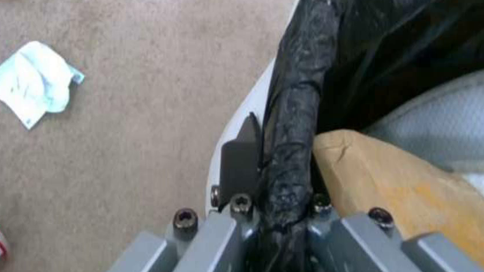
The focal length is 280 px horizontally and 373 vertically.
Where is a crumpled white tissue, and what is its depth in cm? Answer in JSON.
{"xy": [35, 81], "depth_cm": 42.8}
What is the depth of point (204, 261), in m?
0.075
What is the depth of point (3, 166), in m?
0.395
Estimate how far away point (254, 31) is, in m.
0.592
